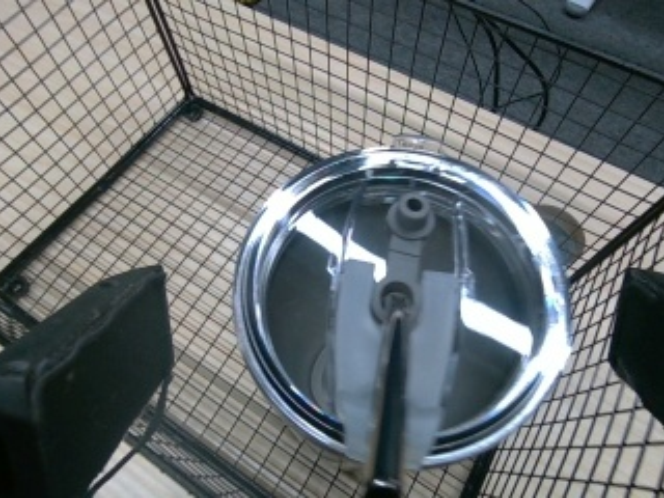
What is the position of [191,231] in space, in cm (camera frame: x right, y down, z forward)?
(-9.8, -1.2, 32.1)

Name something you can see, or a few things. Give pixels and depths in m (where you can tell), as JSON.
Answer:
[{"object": "basket walls", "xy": [98, 125], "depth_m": 0.345}, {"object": "clear lid", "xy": [490, 343]}]

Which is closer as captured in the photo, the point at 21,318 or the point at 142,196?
the point at 21,318

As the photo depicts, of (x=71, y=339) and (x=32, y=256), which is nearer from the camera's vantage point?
(x=71, y=339)

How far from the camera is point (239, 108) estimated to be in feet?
1.206

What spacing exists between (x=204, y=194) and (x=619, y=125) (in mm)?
1212

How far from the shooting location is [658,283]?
2.87 inches

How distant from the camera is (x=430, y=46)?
1.254 metres

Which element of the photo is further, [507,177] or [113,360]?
[507,177]

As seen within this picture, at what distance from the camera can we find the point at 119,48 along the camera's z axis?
1.331ft

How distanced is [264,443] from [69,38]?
0.394 metres

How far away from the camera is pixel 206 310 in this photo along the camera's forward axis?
0.293 meters

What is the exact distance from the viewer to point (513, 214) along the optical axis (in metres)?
0.128

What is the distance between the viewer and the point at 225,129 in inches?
14.33

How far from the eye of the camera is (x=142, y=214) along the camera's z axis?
0.329 metres

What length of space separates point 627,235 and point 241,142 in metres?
0.270

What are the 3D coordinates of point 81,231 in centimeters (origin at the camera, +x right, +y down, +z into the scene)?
(-17.6, -1.2, 32.3)

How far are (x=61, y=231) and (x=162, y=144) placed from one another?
0.098m
